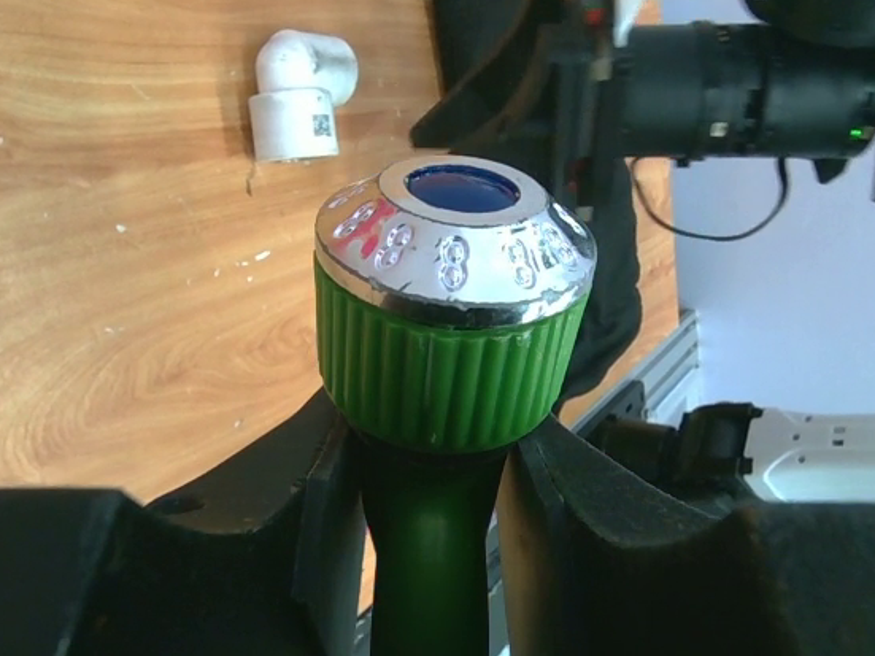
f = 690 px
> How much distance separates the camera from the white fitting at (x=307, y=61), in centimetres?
29.9cm, roughly.
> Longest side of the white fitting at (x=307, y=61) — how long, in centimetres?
It comes to about 5.7cm.
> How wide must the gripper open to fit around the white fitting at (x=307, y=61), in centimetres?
About 3.8cm.
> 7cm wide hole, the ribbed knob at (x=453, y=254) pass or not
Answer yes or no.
Yes
